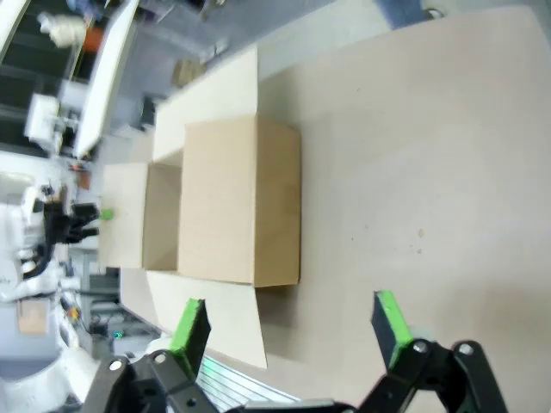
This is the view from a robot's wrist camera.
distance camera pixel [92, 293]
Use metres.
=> 1.80 m
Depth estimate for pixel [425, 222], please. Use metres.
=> 0.36 m
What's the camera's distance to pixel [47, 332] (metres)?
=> 2.15 m
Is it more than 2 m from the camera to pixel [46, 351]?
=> Yes
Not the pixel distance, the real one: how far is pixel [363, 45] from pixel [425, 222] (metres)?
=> 0.29 m
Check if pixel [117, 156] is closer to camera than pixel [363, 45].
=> No
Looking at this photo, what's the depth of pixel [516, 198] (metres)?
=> 0.28 m
